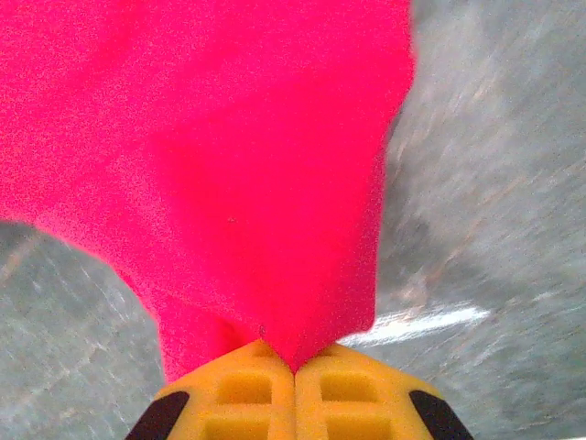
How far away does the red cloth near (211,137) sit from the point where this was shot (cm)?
~20 cm
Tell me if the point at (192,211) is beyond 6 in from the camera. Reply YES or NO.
YES
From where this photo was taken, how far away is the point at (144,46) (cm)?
~20 cm
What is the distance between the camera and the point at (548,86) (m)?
~0.17 m
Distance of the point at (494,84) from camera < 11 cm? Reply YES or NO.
NO
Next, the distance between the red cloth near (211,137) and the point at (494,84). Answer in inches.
~6 in
